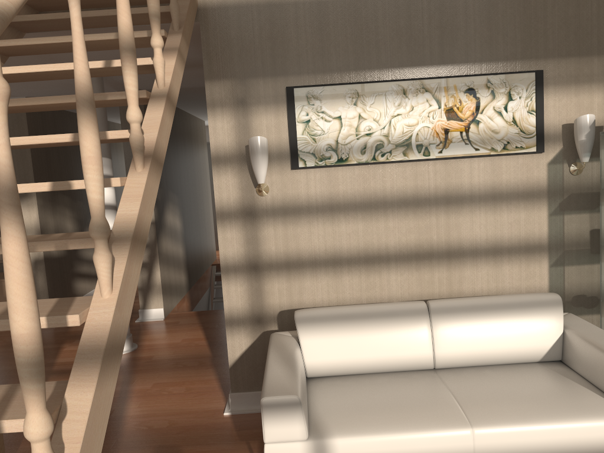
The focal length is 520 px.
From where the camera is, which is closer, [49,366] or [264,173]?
[264,173]

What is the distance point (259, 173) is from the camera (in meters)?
3.04

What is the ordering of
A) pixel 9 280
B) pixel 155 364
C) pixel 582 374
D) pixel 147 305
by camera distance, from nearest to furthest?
pixel 9 280 → pixel 582 374 → pixel 155 364 → pixel 147 305

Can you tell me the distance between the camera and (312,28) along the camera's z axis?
3081 millimetres

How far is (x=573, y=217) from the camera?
323cm

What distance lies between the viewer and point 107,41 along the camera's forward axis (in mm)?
2505

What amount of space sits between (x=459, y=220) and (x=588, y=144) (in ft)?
2.75

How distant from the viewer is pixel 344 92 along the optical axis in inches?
122

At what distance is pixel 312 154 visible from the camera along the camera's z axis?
3151 millimetres

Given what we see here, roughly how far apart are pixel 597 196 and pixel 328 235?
167cm

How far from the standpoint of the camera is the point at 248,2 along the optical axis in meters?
3.06

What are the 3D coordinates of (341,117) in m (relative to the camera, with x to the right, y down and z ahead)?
(0.23, -0.65, 3.13)

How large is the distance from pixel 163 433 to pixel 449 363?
1.72 m

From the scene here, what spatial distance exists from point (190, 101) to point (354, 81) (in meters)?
3.74

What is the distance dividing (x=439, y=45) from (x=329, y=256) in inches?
55.8

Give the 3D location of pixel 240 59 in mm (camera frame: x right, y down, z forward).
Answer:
(-365, -990, 3095)

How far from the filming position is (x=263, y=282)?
128 inches

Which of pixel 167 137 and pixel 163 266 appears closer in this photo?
pixel 167 137

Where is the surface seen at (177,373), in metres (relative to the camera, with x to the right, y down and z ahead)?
(-0.96, 1.13, 4.03)

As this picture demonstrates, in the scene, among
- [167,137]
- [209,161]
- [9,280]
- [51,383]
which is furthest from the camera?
[209,161]

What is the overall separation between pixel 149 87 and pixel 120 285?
417 centimetres

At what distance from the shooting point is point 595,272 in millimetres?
3268

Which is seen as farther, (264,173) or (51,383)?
(264,173)
